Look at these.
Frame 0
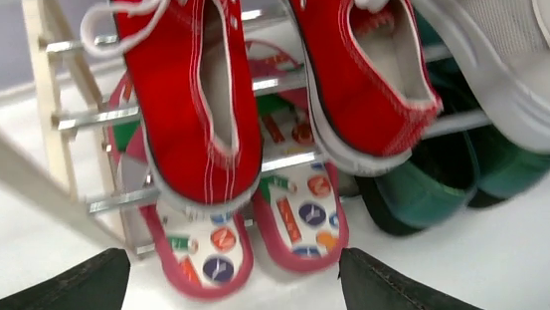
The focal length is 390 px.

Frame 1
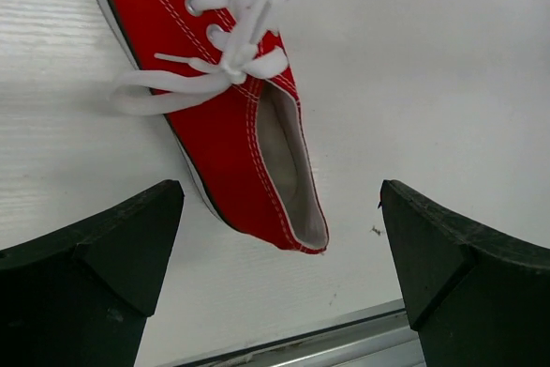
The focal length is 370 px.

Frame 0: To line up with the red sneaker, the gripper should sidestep right.
